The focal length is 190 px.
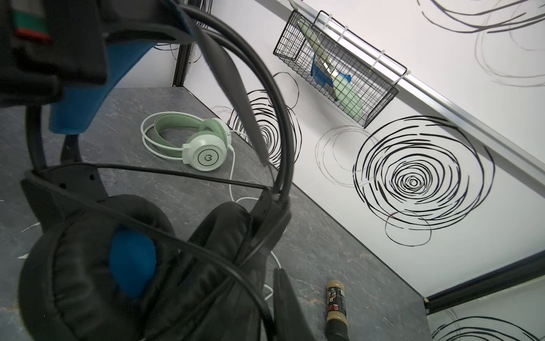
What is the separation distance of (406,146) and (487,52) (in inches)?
9.03

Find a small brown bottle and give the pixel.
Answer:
(335, 307)

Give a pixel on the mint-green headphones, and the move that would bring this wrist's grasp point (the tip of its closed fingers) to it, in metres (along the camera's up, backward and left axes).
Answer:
[203,148], offset (0.098, -0.366, 0.151)

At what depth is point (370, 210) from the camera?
2.069 ft

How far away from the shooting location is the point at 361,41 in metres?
0.476

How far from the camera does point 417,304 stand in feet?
1.862

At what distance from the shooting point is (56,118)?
121 millimetres

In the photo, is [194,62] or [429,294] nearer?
[429,294]

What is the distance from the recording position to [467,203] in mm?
505

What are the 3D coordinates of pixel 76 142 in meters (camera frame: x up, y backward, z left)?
(0.019, -0.146, 0.146)

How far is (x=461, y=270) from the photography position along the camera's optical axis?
0.558 meters

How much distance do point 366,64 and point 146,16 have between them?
534 mm

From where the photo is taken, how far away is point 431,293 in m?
0.615

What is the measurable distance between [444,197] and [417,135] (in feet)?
0.586

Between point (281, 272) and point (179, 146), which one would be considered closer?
point (281, 272)

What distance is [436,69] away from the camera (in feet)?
1.481

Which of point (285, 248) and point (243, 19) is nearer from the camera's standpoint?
point (285, 248)

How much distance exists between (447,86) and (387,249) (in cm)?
47.7

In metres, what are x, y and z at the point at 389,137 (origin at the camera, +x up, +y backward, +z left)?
(0.084, -0.546, -0.353)
